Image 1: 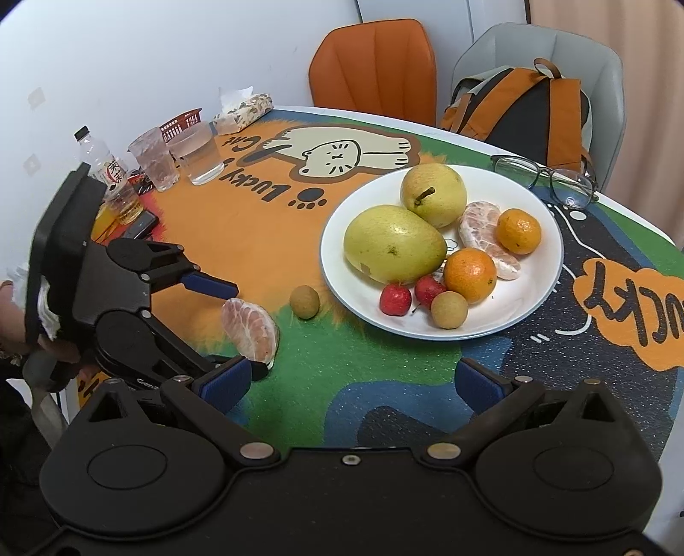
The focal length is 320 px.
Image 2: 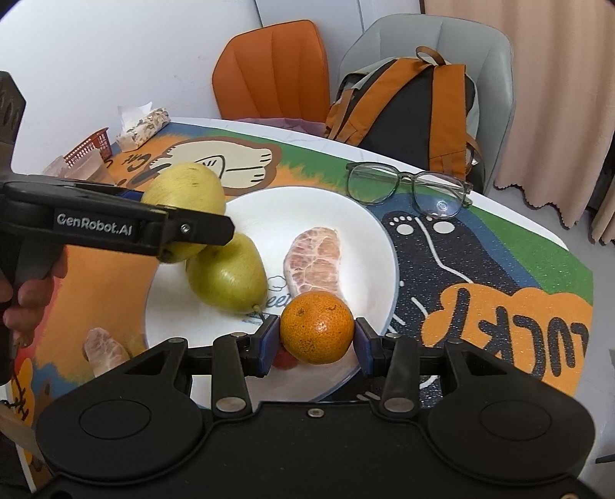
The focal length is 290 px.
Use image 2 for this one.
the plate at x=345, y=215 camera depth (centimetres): 24.1
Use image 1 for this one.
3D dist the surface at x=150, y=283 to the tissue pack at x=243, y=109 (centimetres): 62.7
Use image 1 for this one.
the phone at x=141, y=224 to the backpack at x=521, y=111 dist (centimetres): 75.9
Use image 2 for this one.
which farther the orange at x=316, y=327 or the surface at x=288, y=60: surface at x=288, y=60
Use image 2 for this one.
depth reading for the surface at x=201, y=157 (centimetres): 45.3
